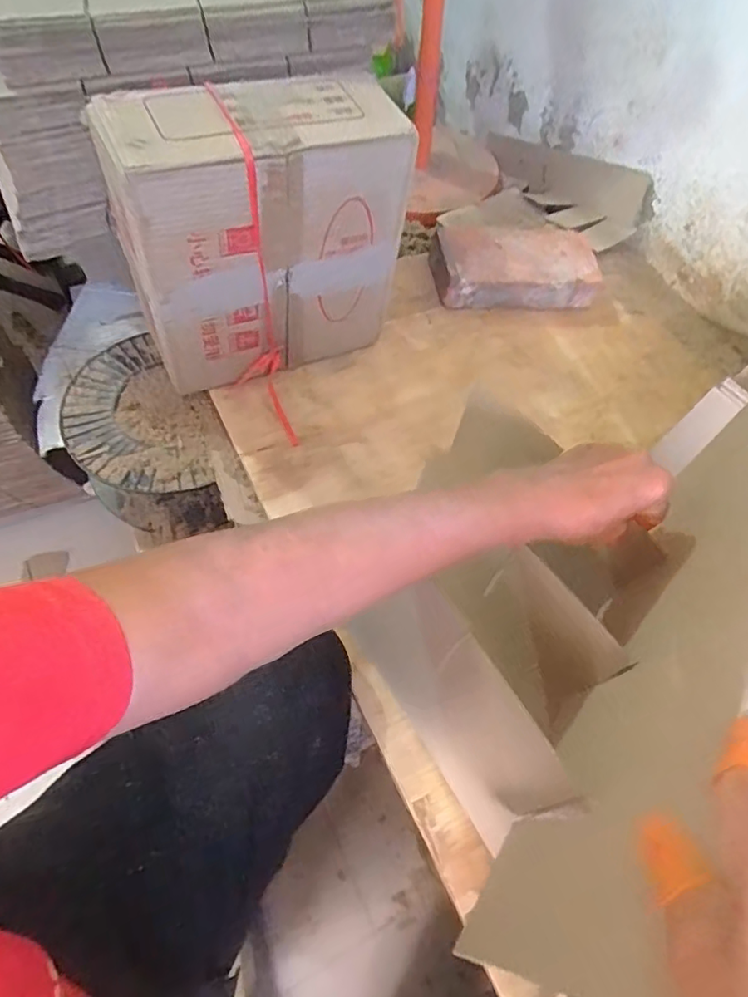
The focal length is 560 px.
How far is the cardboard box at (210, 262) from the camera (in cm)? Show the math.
Edge pixels: (92, 141), (417, 141)
Real span ≈ 36.0 cm
Span in pixels = 417 - 92 = 325 px
Distance from the camera = focal length × real span / span in pixels = 560 × 36.0 / 325 = 62.0 cm
